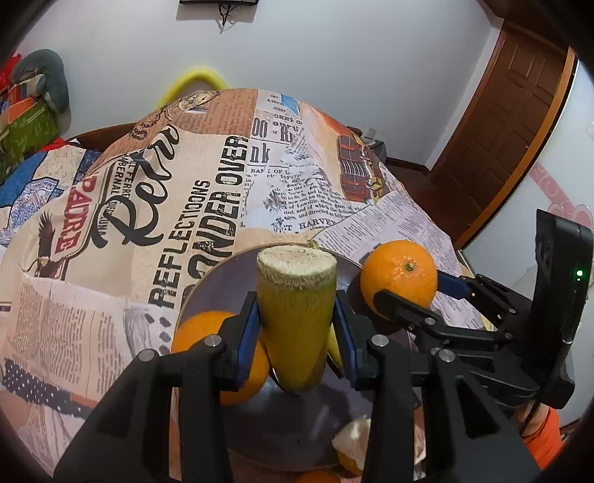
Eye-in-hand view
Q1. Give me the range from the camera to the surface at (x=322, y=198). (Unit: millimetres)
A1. 305 millimetres

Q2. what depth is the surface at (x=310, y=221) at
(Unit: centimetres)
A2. 27.4 centimetres

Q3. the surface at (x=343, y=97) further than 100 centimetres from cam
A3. yes

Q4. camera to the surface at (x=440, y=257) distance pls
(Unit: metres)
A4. 0.305 metres

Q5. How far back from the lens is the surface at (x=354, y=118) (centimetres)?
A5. 145.7 centimetres

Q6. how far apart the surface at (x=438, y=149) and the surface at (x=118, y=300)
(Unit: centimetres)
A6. 248.8 centimetres

